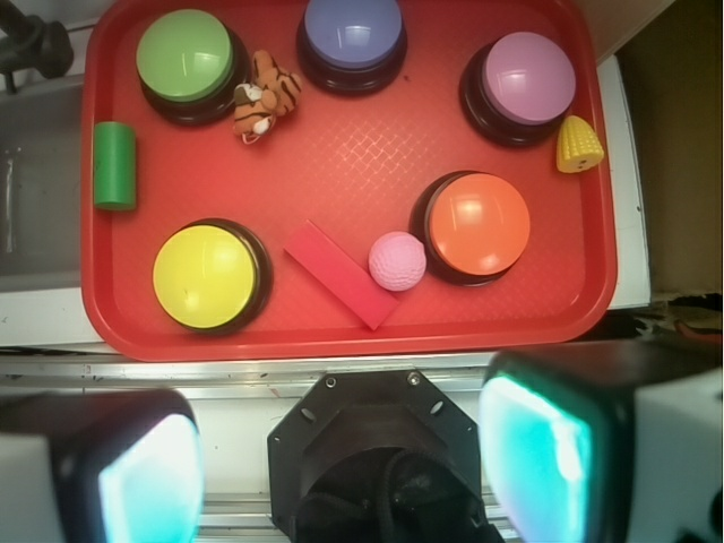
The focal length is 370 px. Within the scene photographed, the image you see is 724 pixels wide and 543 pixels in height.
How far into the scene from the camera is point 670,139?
0.278 m

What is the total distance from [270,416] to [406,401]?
4.12 inches

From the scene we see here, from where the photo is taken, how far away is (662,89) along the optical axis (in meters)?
0.277

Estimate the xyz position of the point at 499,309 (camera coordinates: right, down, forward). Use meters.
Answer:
(0.125, 0.026, 0.296)

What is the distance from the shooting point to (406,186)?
11.76 inches

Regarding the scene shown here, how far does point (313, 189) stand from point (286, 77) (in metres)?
0.083

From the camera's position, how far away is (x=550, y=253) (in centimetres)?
30.0

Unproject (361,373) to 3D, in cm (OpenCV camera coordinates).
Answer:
(1.3, 7.0, 27.1)

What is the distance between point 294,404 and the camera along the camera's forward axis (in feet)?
0.935

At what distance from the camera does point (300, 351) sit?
276 millimetres

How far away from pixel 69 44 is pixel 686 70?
50.1 cm

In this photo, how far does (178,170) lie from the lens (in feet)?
0.962

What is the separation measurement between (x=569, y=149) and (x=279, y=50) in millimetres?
245

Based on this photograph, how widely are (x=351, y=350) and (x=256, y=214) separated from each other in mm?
129

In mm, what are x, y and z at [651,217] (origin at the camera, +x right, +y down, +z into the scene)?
(267, -51, 305)

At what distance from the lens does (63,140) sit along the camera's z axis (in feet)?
0.959

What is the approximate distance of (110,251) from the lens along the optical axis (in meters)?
0.289

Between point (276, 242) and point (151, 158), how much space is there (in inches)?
4.84
